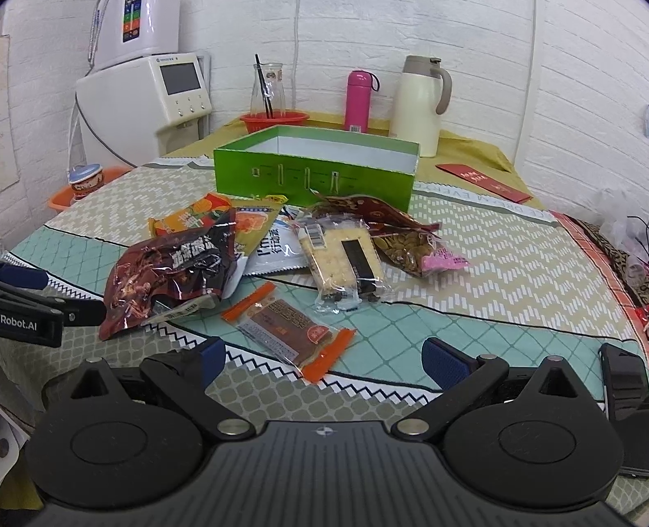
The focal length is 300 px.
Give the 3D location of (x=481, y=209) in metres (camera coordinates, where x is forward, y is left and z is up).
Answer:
(0.445, -0.253, 0.087)

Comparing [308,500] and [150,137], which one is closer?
[308,500]

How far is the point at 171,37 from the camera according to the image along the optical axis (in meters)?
0.64

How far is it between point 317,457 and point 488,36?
93.7 centimetres

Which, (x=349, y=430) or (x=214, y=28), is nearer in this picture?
(x=349, y=430)

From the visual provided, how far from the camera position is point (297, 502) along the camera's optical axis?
0.121 feet

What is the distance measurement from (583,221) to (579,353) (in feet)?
2.53

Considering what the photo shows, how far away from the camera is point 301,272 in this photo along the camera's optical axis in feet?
0.94

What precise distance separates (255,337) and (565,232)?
1.662 feet

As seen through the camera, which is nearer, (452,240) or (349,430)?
(349,430)

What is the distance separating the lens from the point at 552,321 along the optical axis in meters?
0.24

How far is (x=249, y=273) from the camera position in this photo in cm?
27.4

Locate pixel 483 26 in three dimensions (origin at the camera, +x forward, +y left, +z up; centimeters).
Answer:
(55.0, -42.6, 63.6)

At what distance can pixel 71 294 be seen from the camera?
9.17 inches

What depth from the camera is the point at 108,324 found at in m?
0.20

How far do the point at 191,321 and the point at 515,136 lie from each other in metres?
0.90

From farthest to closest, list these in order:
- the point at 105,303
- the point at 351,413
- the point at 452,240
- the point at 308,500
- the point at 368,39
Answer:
the point at 368,39 > the point at 452,240 > the point at 105,303 > the point at 351,413 > the point at 308,500

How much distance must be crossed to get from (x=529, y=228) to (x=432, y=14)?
0.63m

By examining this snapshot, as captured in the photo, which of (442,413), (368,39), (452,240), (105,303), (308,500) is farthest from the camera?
(368,39)

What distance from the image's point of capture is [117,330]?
0.655 ft

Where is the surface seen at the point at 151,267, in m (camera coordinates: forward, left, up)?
(0.238, 0.151, -0.003)

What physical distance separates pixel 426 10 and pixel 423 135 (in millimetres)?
379

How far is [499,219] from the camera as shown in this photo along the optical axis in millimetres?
417
